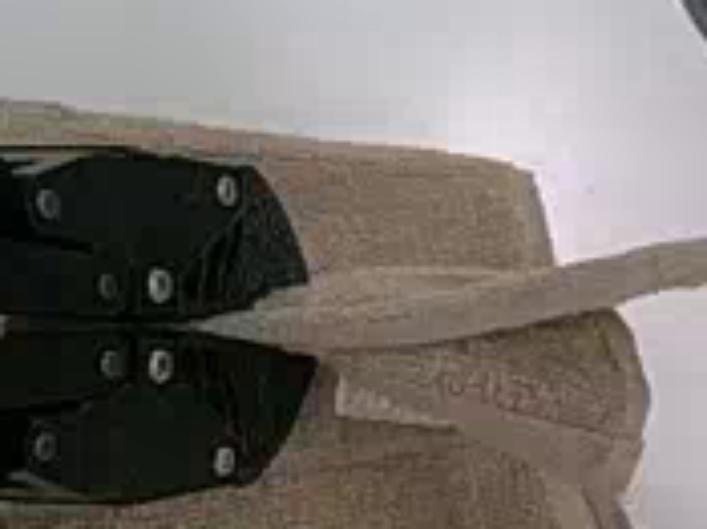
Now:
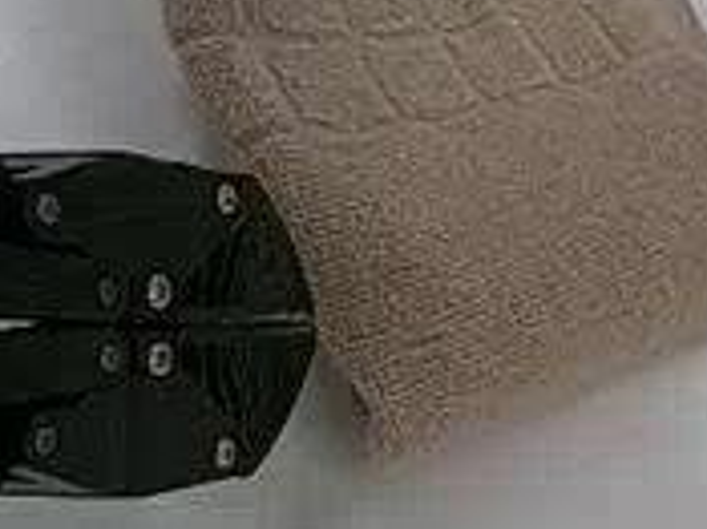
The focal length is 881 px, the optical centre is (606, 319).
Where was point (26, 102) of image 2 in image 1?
out of view
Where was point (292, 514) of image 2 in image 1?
out of view
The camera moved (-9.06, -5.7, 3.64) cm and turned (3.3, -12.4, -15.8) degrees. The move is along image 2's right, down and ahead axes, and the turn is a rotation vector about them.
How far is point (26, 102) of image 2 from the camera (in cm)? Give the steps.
Same point in image 1: out of view, so can't triangulate
Estimated depth ~ 23.5 cm
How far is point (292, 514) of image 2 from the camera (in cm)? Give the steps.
Same point in image 1: out of view, so can't triangulate
Estimated depth ~ 21.2 cm
